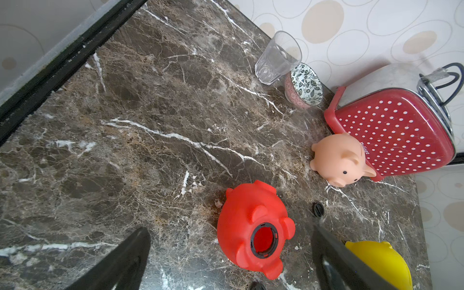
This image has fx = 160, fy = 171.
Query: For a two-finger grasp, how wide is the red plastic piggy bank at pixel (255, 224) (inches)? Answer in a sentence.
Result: Measured across, the red plastic piggy bank at pixel (255, 224) comes to 4.2 in.
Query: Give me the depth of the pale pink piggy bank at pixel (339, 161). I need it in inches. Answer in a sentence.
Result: The pale pink piggy bank at pixel (339, 161) sits 14.1 in from the camera.
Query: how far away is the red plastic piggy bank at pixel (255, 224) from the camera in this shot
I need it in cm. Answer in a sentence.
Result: The distance from the camera to the red plastic piggy bank at pixel (255, 224) is 21.5 cm.
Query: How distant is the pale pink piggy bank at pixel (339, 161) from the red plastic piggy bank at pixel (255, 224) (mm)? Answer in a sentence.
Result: From the red plastic piggy bank at pixel (255, 224) to the pale pink piggy bank at pixel (339, 161) it is 261 mm.
